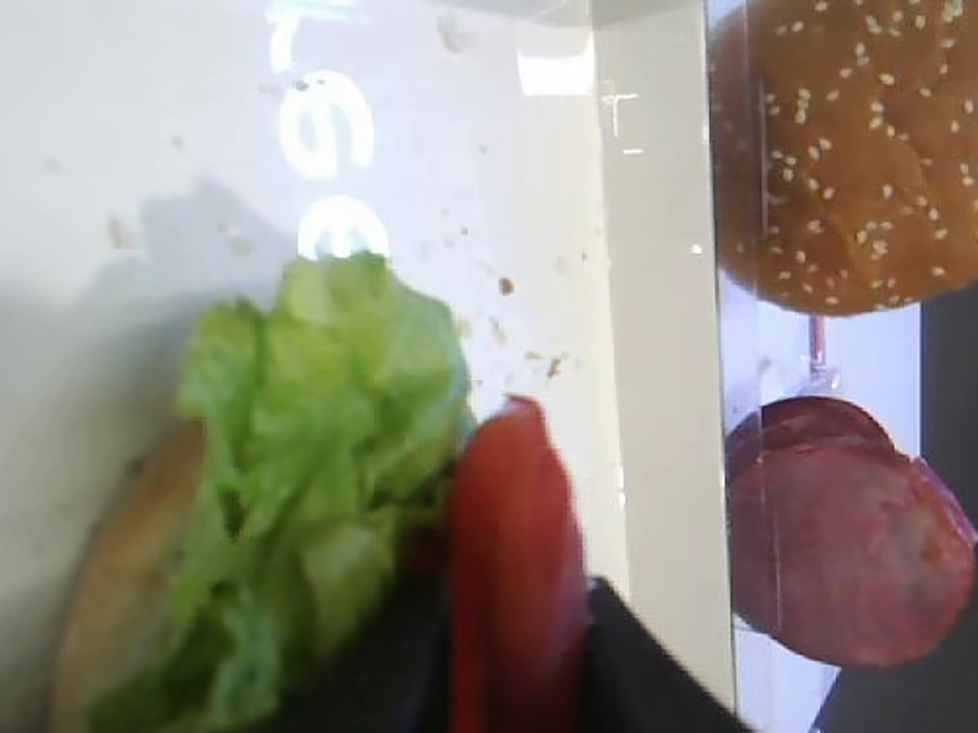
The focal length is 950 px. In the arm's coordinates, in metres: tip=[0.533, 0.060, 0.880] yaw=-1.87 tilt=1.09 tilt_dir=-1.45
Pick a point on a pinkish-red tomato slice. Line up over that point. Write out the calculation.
Pinkish-red tomato slice: at (509, 646)
Going straight down, the gripper lands at: (277, 614)
Gap right in the picture ≈ -0.020 m (measured parallel to the ground, though from here the point appears right of the landing spot)
Gap up in the picture ≈ 0.005 m (measured parallel to the ground, though from here the point appears below the landing spot)
Picture right, in the arm's axes = (cos(yaw), sin(yaw)) = (cos(-1.87), sin(-1.87)) = (-0.295, -0.956)
Picture up, in the arm's axes = (-sin(yaw), cos(yaw)) = (0.956, -0.295)
Move = gap right × picture right + gap up × picture up = -0.020 × (-0.295, -0.956) + 0.005 × (0.956, -0.295) = (0.011, 0.018) m
Target = tip + move = (0.533, 0.060) + (0.011, 0.018) = (0.544, 0.078) m
Distance to move = √(0.011² + 0.018²) = 0.021 m
Lined up before the move (within 0.02 m)? 0.021 ≥ 0.02, so no
